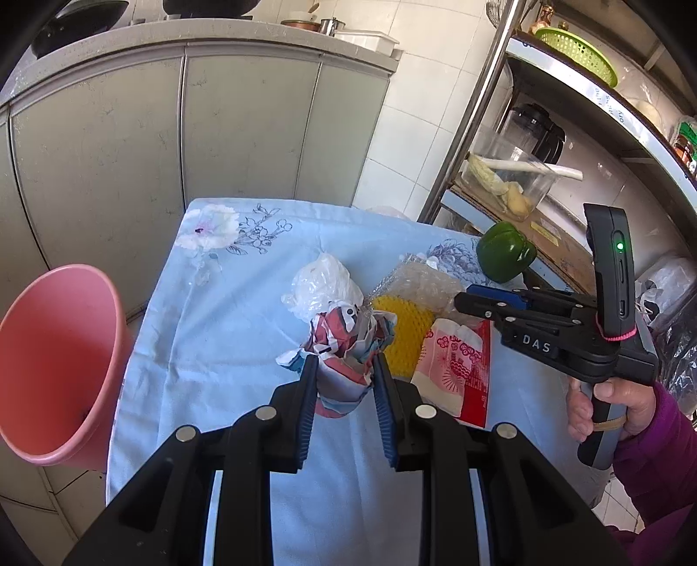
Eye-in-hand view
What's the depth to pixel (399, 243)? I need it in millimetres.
354mm
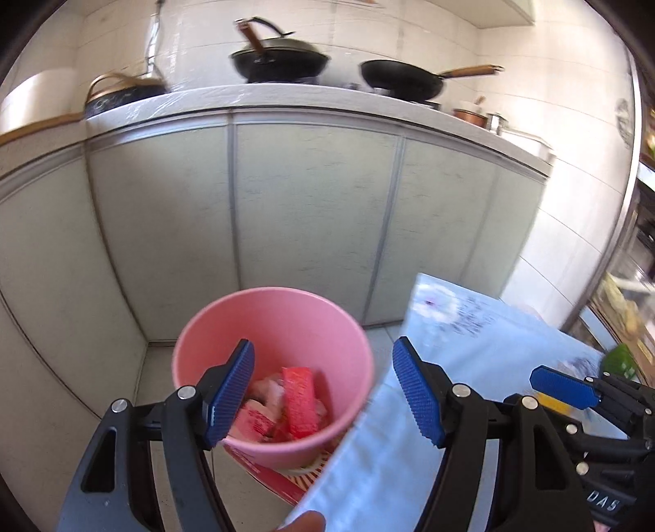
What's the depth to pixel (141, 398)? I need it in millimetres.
564mm
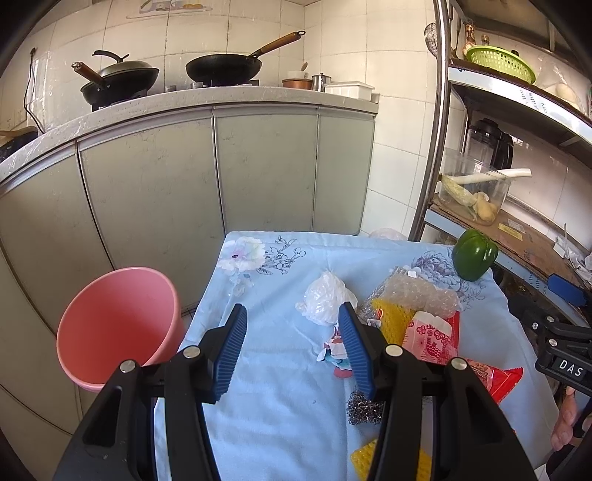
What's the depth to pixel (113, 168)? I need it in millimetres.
419mm
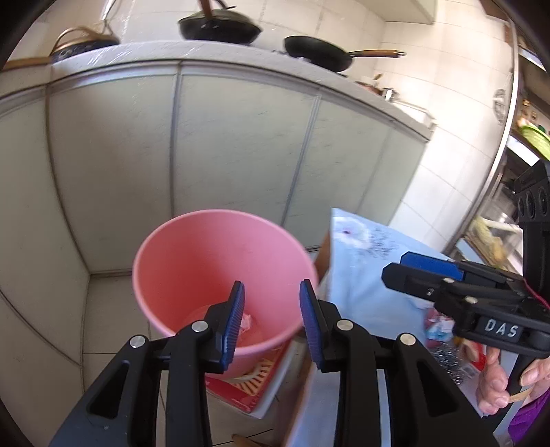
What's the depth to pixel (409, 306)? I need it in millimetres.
260mm
